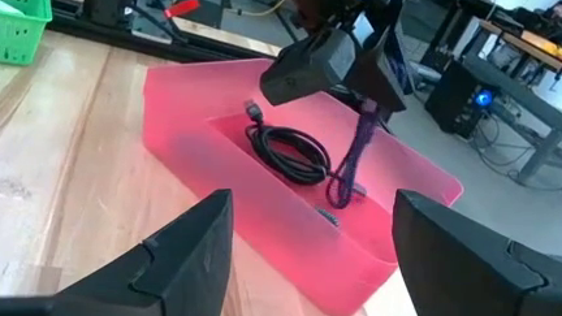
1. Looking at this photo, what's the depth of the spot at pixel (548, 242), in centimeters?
237.3 centimeters
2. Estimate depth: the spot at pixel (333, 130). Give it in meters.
0.455 meters
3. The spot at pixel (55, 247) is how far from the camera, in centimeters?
26.1 centimeters
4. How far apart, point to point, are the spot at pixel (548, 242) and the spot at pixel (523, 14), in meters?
1.979 meters
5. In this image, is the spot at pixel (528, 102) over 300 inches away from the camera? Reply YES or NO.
NO
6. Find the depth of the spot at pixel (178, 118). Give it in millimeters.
337 millimeters
